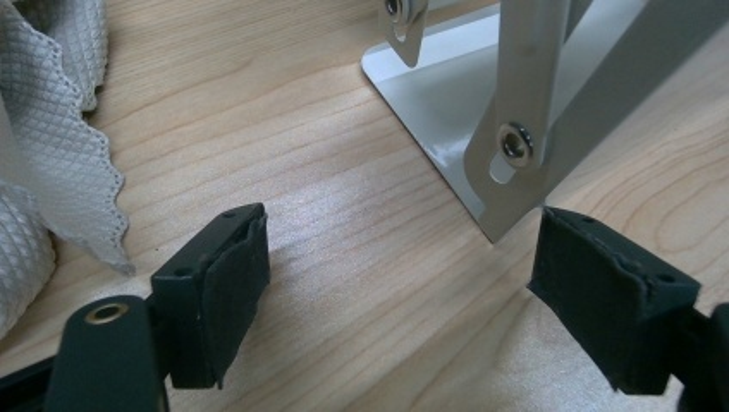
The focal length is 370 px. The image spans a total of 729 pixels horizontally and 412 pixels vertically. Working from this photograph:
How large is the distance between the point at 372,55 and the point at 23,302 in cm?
12.9

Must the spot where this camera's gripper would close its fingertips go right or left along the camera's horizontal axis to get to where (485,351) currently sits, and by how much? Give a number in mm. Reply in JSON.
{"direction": "right", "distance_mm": 23}

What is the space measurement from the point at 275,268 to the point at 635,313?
0.273 ft

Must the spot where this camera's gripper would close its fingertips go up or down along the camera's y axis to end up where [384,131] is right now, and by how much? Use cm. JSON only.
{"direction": "up", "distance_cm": 3.3}

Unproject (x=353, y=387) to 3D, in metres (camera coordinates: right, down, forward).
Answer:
(-0.003, 0.046, 0.094)

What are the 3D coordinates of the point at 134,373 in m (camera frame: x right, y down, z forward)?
(-0.030, 0.022, 0.049)

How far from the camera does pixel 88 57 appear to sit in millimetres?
124

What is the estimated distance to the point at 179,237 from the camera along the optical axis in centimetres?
10.8

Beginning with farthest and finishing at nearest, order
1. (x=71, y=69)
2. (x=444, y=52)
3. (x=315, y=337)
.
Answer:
(x=444, y=52) > (x=71, y=69) > (x=315, y=337)

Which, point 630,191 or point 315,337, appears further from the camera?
point 630,191

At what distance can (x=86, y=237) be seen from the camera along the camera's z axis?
0.337 ft

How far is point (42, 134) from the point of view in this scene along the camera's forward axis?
11.5 cm

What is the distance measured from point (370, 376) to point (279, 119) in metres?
0.09

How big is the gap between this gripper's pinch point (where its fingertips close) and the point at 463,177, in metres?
0.03

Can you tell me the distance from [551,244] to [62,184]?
13.7cm

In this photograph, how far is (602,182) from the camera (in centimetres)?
12.6

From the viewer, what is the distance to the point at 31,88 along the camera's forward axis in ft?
0.37

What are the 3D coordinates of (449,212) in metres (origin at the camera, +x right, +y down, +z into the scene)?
(0.027, 0.002, 0.117)

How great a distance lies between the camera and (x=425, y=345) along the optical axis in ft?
0.33

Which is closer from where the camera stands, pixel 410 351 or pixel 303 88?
pixel 410 351

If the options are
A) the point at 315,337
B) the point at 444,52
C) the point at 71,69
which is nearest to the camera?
the point at 315,337

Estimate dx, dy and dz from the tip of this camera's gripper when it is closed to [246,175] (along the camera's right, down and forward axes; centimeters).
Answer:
(-4.7, -1.7, 0.5)

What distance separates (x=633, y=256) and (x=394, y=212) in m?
0.06

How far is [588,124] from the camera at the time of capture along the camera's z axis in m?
0.07

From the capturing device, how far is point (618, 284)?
6.5cm

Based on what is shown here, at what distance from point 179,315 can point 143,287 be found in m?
0.05

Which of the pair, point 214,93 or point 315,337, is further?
point 214,93
